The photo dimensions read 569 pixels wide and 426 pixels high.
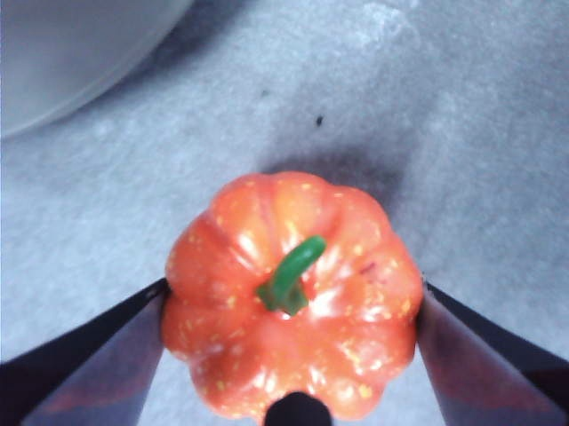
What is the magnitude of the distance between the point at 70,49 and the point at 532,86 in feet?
0.533

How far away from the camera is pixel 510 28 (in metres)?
0.153

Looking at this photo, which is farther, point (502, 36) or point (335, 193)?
point (502, 36)

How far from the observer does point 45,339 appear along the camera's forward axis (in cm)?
17.3

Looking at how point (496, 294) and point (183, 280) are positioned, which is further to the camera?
point (496, 294)

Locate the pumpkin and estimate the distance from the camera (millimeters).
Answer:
(292, 344), 96 millimeters

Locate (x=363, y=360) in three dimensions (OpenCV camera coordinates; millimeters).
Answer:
(15, 31, 82)

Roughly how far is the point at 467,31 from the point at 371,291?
114mm

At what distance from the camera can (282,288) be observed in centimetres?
9.4

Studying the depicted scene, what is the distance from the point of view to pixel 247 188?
0.366ft

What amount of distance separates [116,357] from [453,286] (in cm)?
12.9

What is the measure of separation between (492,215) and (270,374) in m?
0.113

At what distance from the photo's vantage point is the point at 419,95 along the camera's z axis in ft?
0.515

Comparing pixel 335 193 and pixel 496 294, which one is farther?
pixel 496 294

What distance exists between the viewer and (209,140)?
16.3 cm

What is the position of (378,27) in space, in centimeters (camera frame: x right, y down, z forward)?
(3.4, -7.1, 15.6)

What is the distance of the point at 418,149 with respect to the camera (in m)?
0.159

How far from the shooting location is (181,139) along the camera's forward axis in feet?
0.536
